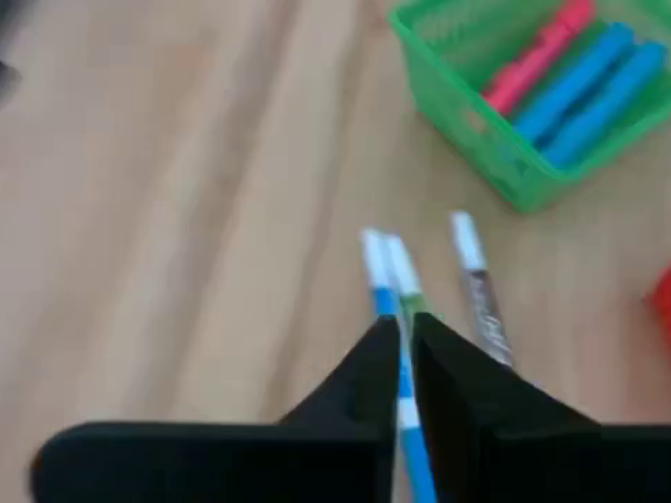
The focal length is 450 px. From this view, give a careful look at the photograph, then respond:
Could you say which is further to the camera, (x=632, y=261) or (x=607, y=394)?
(x=632, y=261)

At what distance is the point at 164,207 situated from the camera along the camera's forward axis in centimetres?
23.5

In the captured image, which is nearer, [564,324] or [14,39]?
[564,324]

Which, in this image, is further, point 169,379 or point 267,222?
point 267,222

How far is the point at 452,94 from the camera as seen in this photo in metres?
0.20

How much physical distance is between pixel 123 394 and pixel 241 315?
59 millimetres

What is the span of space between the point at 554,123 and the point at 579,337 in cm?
10.2

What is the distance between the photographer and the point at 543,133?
208 millimetres

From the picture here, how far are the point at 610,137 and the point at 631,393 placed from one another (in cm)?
12.0

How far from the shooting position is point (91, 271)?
0.733 ft

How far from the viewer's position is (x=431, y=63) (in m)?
0.19

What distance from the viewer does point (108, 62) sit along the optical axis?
0.28 meters

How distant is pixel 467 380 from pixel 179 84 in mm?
256

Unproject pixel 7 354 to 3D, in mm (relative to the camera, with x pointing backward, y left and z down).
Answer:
(-210, 148, 46)

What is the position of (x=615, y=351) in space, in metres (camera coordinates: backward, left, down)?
(-0.185, -0.119, 0.042)

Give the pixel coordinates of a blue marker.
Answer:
(404, 383)

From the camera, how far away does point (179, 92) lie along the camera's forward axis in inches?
10.42

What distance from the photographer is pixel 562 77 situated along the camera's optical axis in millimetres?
220
